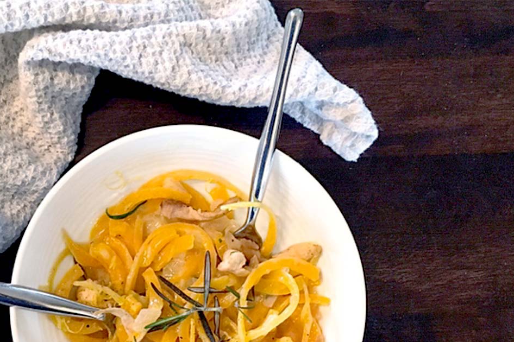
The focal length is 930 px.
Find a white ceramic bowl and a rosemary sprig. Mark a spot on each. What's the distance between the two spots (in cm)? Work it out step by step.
White ceramic bowl: pixel (295, 226), depth ≈ 52.4 cm
Rosemary sprig: pixel (194, 302), depth ≈ 49.1 cm
Offset across the image ≈ 7.1 cm
Depth offset = 52.4 - 49.1 = 3.3 cm
Distance = sqrt(offset across the image^2 + depth offset^2) = sqrt(7.1^2 + 3.3^2) = 7.8 cm
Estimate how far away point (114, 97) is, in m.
0.559
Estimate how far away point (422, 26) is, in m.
0.571
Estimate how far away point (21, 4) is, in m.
0.507
